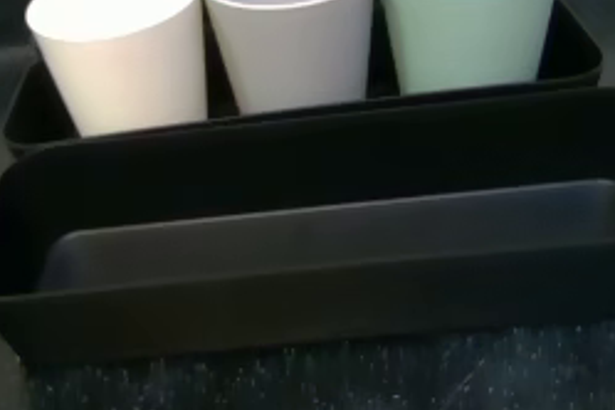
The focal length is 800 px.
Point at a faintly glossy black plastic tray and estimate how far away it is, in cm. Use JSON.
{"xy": [354, 319], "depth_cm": 28.0}
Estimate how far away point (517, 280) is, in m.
0.271
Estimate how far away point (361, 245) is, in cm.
32.5
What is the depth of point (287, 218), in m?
0.344
